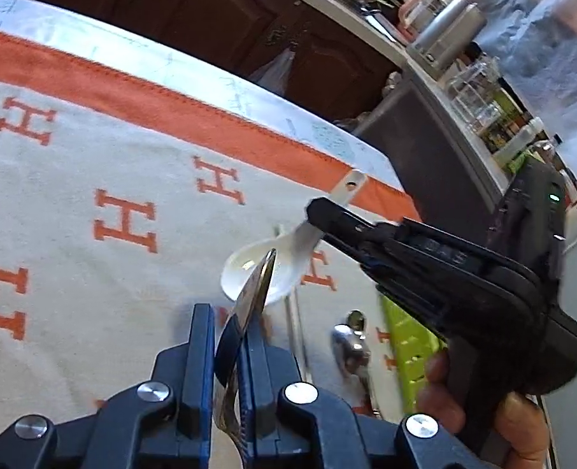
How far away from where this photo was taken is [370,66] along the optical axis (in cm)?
107.4

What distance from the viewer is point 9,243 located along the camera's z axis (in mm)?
196

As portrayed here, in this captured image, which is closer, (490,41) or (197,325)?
(197,325)

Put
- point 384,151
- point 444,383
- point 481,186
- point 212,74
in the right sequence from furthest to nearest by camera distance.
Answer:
point 384,151 > point 481,186 > point 212,74 > point 444,383

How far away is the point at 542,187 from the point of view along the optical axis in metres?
0.181

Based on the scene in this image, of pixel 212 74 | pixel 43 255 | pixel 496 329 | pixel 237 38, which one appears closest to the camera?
pixel 496 329

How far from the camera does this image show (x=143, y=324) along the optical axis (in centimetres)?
23.1

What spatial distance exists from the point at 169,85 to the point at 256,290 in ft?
1.174

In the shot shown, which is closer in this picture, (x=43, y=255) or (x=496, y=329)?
(x=496, y=329)

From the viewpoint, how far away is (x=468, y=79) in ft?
3.333

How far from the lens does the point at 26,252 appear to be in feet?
0.660

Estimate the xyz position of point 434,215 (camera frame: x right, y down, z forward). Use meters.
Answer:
(0.364, -0.043, 0.927)

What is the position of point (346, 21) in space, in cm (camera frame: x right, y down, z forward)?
(17.5, -56.2, 93.3)

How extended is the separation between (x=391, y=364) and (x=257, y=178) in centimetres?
23.2

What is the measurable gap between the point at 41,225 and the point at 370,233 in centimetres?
20.3

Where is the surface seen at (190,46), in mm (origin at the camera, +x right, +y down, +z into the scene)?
(-236, -478, 890)

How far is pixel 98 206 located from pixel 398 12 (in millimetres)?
1389

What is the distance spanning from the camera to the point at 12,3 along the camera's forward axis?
1.032ft

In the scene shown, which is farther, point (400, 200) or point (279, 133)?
point (400, 200)

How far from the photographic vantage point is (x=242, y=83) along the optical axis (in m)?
0.512

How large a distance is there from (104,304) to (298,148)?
335mm

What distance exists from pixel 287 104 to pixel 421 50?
838 mm

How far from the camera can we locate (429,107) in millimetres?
980
